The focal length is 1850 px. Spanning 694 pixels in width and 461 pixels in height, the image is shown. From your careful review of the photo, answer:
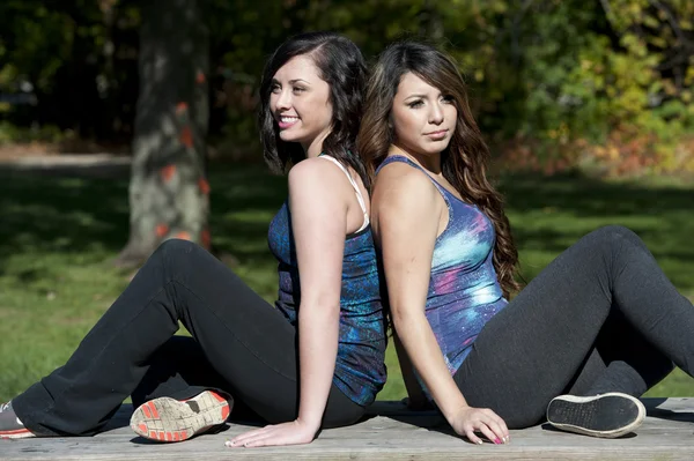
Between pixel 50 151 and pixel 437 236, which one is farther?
pixel 50 151

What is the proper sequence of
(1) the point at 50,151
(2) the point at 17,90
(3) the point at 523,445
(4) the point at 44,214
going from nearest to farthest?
(3) the point at 523,445
(4) the point at 44,214
(1) the point at 50,151
(2) the point at 17,90

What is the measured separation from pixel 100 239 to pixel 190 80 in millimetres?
3734

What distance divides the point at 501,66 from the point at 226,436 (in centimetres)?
2530

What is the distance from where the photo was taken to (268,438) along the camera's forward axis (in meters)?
5.36

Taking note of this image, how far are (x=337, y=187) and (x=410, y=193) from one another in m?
0.23

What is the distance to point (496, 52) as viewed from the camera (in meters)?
31.0

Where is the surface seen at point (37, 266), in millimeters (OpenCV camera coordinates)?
(-2656, 308, 15847)

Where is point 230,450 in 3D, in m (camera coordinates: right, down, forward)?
(-0.33, 0.63, 5.29)

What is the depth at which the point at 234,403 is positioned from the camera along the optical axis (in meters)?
5.96

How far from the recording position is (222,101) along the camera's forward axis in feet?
122

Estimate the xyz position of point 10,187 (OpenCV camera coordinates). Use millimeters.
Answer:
(-5040, -642, 27692)

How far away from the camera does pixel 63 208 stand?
23258 millimetres

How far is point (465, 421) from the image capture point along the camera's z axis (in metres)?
5.31

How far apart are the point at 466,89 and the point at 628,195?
19043mm

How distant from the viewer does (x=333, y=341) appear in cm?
538

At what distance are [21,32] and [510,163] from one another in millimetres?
13007

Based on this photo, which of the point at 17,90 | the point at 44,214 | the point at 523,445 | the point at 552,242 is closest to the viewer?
the point at 523,445

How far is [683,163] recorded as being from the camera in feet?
96.4

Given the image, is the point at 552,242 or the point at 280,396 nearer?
the point at 280,396

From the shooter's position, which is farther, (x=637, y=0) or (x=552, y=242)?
(x=637, y=0)

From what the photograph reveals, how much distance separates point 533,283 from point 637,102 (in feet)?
82.2

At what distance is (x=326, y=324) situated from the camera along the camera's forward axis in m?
5.35
